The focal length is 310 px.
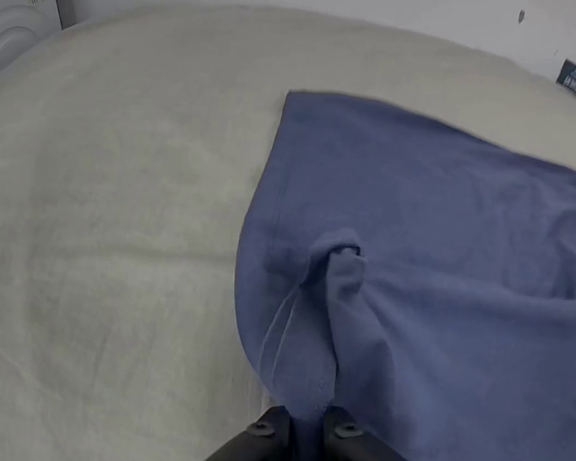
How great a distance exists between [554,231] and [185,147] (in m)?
0.340

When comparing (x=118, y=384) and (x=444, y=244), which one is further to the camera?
(x=444, y=244)

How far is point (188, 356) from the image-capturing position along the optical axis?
149 mm

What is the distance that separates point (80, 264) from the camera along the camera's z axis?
0.181 meters

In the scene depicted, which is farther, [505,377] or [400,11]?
[400,11]

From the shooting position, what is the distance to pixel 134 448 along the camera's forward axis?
11.5cm

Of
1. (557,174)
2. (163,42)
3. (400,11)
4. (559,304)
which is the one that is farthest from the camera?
(400,11)

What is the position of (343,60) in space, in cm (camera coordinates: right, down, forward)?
(8.0, -26.0, 42.9)

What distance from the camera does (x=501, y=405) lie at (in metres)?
0.132

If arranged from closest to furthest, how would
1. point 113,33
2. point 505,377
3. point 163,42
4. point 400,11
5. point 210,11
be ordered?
point 505,377 → point 163,42 → point 113,33 → point 210,11 → point 400,11

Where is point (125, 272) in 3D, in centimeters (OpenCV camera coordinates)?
(-10.3, 2.4, 18.0)

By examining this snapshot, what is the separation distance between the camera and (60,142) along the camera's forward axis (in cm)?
27.8

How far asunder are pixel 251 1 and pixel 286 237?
39.92 inches

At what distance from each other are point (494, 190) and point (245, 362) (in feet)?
0.838

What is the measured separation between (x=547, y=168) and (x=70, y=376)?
485 millimetres

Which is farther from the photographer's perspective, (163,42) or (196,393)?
(163,42)

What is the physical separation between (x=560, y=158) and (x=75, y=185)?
1.930 ft

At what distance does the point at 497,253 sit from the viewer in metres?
0.198

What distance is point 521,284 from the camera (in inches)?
7.11

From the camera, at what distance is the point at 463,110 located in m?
0.365

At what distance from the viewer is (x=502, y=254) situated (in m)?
0.198

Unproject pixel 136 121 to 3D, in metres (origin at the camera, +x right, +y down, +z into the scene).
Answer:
(-0.157, -0.117, 0.293)

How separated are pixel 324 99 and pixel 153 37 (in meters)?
0.450
